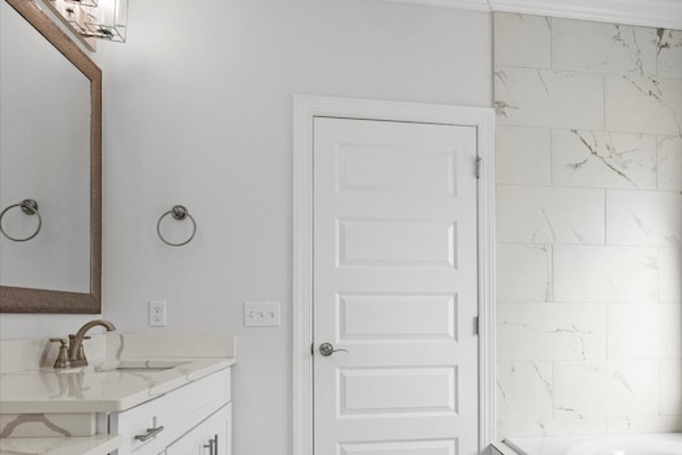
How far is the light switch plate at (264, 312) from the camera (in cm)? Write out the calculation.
Edge pixels: (243, 314), (281, 314)
Actual size ~ 16.8 cm
Size in pixels = 281 - 243 = 38 px
Focal length ~ 560 px
Depth = focal length * actual size / size in pixels = 560 * 16.8 / 38 = 247.6 cm
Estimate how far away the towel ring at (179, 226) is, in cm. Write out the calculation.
Edge pixels: (177, 204), (177, 248)
Actual size ~ 19.0 cm
Size in pixels = 248 - 204 = 44 px
Depth = focal length * actual size / size in pixels = 560 * 19.0 / 44 = 241.8 cm
